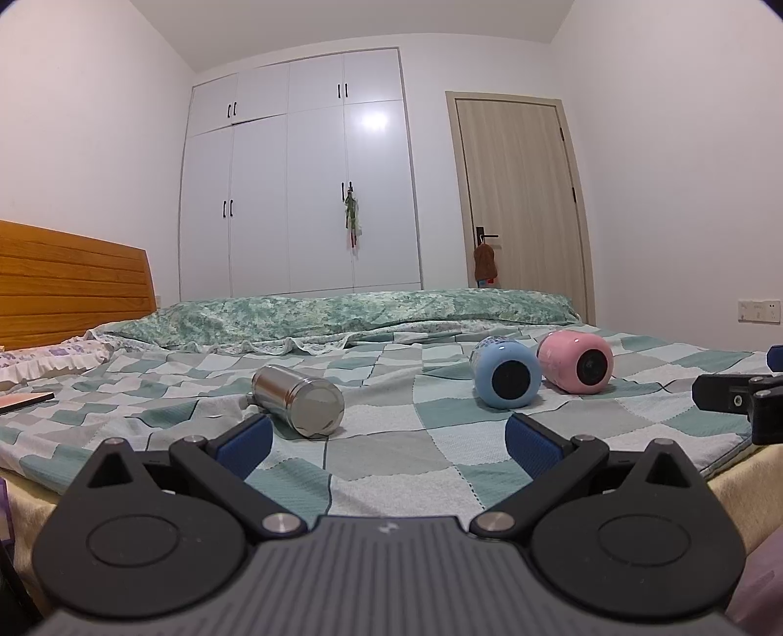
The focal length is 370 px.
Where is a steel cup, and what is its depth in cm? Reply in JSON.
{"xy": [300, 400], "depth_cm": 36.1}
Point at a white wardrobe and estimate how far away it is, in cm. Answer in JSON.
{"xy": [299, 181], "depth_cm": 232.6}
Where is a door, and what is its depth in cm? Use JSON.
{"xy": [519, 191], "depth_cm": 233.1}
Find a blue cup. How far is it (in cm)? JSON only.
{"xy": [507, 373], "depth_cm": 40.5}
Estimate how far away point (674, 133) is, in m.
1.25
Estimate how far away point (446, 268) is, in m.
2.36
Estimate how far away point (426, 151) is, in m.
2.32
